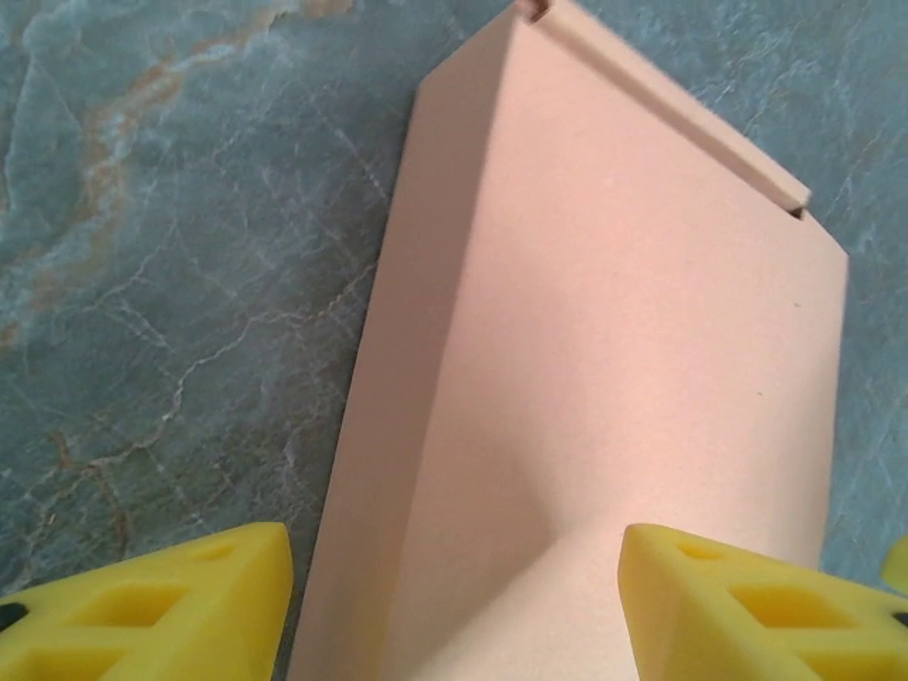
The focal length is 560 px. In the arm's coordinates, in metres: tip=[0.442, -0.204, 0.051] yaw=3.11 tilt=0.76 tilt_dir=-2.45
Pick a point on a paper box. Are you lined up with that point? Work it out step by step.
Paper box: pixel (610, 356)
Spot straight below the gripper: (454, 548)
Gap right in the image ≈ 0.033 m
Gap up in the image ≈ 0.031 m
Image right, in the arm's axes = (cos(yaw), sin(yaw)) = (cos(3.11), sin(3.11)) = (-1.000, 0.032)
Image up, in the arm's axes = (-sin(yaw), cos(yaw)) = (-0.032, -1.000)
Move = gap right × image right + gap up × image up = 0.033 × (-1.000, 0.032) + 0.031 × (-0.032, -1.000) = (-0.034, -0.030) m
Goal = tip + move = (0.442, -0.204) + (-0.034, -0.030) = (0.408, -0.234) m
Distance to move = √((-0.034)² + (-0.030)²) = 0.045 m
Lined up (within 0.02 m)? 0.045 ≥ 0.02, so no
